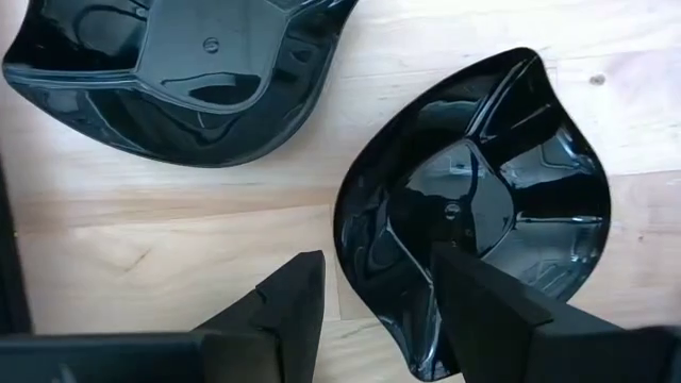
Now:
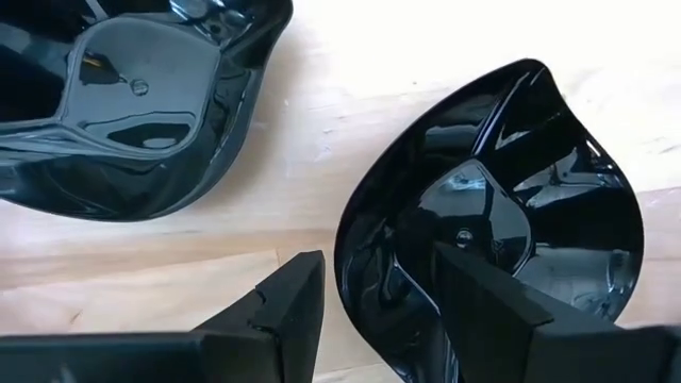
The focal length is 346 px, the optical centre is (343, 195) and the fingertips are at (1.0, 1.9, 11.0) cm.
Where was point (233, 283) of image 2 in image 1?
[288, 233]
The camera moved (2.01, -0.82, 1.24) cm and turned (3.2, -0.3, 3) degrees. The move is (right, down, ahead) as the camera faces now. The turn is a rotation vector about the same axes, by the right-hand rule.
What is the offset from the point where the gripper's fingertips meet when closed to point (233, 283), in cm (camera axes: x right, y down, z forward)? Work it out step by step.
Same point in image 1: (288, 233)
Lens distortion: small
Without the rotation = (288, 233) rotated by (-3.2, 0.3, -3) degrees = (292, 255)
Parallax in x = 292 - 233 = 59 px
Pixels from centre = 292 - 343 = -51 px
Depth = (focal length × move right - pixels from centre × move ahead) / parallax = (346 × 2.01 - (-51) × 1.24) / 59 = (695.46 - (-63.24)) / 59 = 758.7 / 59 = 12.9 cm
Right of the camera = (x - centre x) × depth / focal length = (233 - 343) × 12.9 / 346 = -4.1 cm
Down from the camera = (y - centre y) × depth / focal length = (283 - 195) × 12.9 / 346 = 3.3 cm
From the fingertips = (right, down, depth) - fingertips = (-4.1, 3.3, 12.9) - (1.0, 1.9, 11.0) = (-5.1, 1.4, 1.9) cm
Would closing now pinch that exact spot? no
